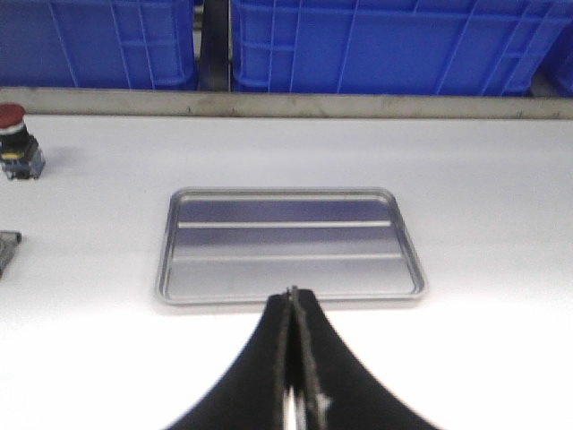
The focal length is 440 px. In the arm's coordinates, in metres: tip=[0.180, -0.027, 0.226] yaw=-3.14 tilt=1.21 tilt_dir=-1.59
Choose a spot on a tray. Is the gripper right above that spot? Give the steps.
Tray: pixel (286, 243)
Going straight down, the gripper lands: below the picture
Gap right in the picture ≈ 0.007 m
Gap up in the picture ≈ 0.228 m
Picture right, in the arm's axes = (cos(yaw), sin(yaw)) = (cos(-3.14), sin(-3.14)) = (-1.000, -0.002)
Picture up, in the arm's axes = (-sin(yaw), cos(yaw)) = (0.002, -1.000)
Move = gap right * picture right + gap up * picture up = 0.007 * (-1.000, -0.002) + 0.228 * (0.002, -1.000) = (-0.007, -0.228) m
New position = tip + move = (0.180, -0.027) + (-0.007, -0.228) = (0.173, -0.255) m
Distance to move = sqrt((-0.007)^2 + (-0.228)^2) = 0.228 m
Lined up (within 0.02 m)? 0.228 >= 0.02, so no
